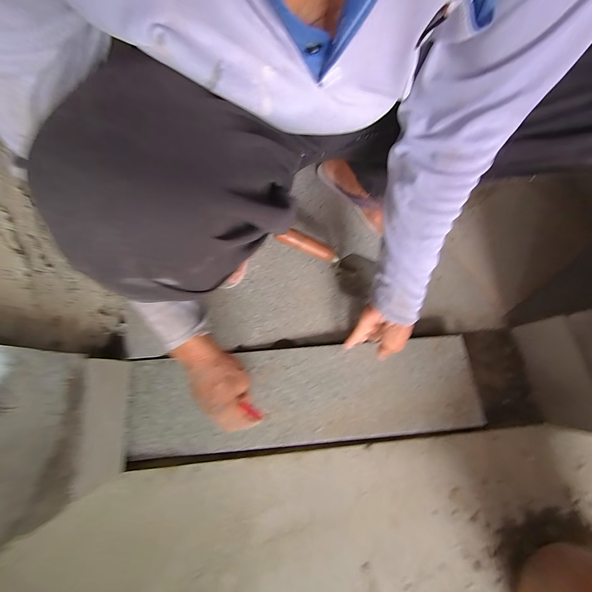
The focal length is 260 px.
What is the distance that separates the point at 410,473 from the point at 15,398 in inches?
20.24

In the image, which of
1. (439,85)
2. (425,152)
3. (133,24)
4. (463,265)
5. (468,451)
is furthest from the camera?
(463,265)

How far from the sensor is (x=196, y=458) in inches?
16.02

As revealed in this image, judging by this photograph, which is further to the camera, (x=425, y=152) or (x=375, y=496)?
(x=375, y=496)

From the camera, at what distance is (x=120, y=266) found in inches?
5.51

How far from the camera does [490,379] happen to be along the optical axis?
50.5 cm

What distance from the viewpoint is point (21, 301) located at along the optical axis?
0.284m

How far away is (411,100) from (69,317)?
489 mm

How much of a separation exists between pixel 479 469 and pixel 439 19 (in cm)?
55.9

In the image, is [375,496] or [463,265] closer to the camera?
[375,496]

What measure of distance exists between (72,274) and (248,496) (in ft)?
1.357

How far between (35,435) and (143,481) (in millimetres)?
195

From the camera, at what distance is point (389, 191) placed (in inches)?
12.68

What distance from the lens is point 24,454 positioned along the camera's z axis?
0.249m

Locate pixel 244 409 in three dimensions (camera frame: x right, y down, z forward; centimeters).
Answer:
(-6.8, 15.2, 34.7)

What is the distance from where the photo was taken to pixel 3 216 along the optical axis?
0.270 m

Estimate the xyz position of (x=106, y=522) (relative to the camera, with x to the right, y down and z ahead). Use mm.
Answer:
(-277, 332, 379)

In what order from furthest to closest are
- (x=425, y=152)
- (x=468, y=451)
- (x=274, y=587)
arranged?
(x=468, y=451), (x=274, y=587), (x=425, y=152)

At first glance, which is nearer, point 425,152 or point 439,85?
point 439,85

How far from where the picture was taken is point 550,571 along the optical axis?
1.115ft

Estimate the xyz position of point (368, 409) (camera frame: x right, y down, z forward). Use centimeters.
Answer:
(12.2, 19.1, 43.6)

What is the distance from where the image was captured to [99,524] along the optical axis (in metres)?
0.378

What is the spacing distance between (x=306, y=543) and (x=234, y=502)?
0.124m
